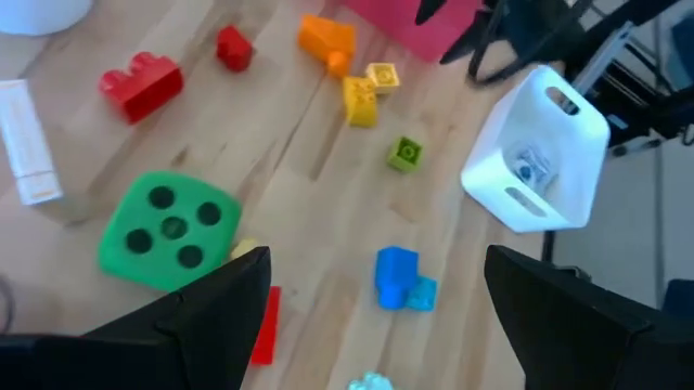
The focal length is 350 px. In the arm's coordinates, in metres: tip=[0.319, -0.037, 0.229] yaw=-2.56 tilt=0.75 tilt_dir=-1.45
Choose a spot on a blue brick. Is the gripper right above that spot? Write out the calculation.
Blue brick: at (398, 277)
Spot straight below the gripper: (262, 293)
Error right in the image ~ 0.126 m
Error up in the image ~ 0.014 m
Image right, in the arm's axes = (cos(yaw), sin(yaw)) = (cos(-2.56), sin(-2.56)) = (-0.836, -0.549)
Image up, in the arm's axes = (-sin(yaw), cos(yaw)) = (0.549, -0.836)
Move = error right * image right + error up * image up = 0.126 * (-0.836, -0.549) + 0.014 * (0.549, -0.836) = (-0.098, -0.081) m
New position = tip + move = (0.319, -0.037) + (-0.098, -0.081) = (0.221, -0.118) m
Length of the move = sqrt((-0.098)**2 + (-0.081)**2) = 0.127 m
Lined up (within 0.02 m)? 0.127 >= 0.02, so no
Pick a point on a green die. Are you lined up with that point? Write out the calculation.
Green die: at (168, 229)
Spot straight below the gripper: (262, 293)
Error right in the image ~ -0.078 m
Error up in the image ~ 0.038 m
Image right, in the arm's axes = (cos(yaw), sin(yaw)) = (cos(-2.56), sin(-2.56)) = (-0.836, -0.549)
Image up, in the arm's axes = (-sin(yaw), cos(yaw)) = (0.549, -0.836)
Move = error right * image right + error up * image up = -0.078 * (-0.836, -0.549) + 0.038 * (0.549, -0.836) = (0.086, 0.011) m
New position = tip + move = (0.319, -0.037) + (0.086, 0.011) = (0.405, -0.026) m
Length of the move = sqrt(0.086**2 + 0.011**2) = 0.087 m
Lined up (within 0.02 m)? 0.087 >= 0.02, so no
